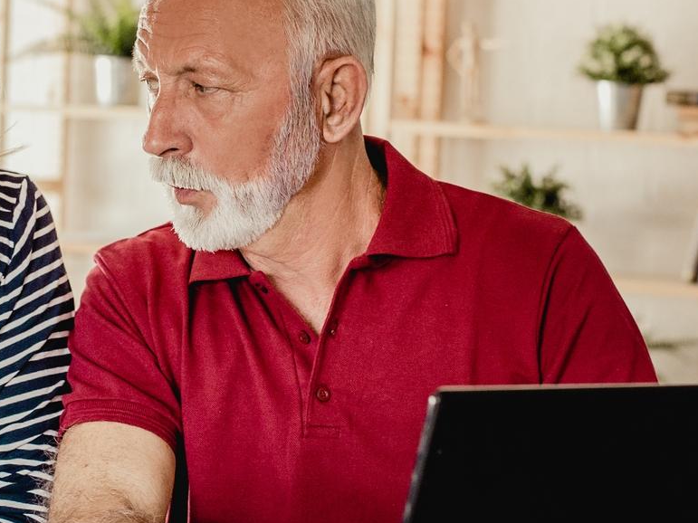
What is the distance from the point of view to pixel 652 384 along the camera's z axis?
1239mm

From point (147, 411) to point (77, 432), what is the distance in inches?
3.2

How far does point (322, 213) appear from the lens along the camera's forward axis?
80.5 inches

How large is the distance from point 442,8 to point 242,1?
2.43 metres

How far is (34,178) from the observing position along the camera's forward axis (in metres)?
4.93

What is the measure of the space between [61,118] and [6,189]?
2656mm

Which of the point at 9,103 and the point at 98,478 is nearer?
the point at 98,478

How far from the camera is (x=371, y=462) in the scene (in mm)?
1938

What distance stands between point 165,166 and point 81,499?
0.41m

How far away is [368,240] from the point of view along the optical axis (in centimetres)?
206

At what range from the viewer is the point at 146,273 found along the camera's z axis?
201 cm

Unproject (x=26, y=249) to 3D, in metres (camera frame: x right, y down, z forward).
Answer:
(-0.37, -0.01, 2.05)

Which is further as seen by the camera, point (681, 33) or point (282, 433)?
point (681, 33)

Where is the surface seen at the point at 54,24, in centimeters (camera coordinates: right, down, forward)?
(-78, -63, 481)

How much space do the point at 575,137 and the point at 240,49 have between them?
213 centimetres

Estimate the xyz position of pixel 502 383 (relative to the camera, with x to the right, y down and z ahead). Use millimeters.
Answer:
(165, 132, 1986)

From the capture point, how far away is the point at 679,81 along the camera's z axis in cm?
438

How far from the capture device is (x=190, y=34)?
2005mm

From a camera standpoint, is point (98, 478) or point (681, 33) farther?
point (681, 33)

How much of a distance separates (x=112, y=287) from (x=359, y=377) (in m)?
0.29

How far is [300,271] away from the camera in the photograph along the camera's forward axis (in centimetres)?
203
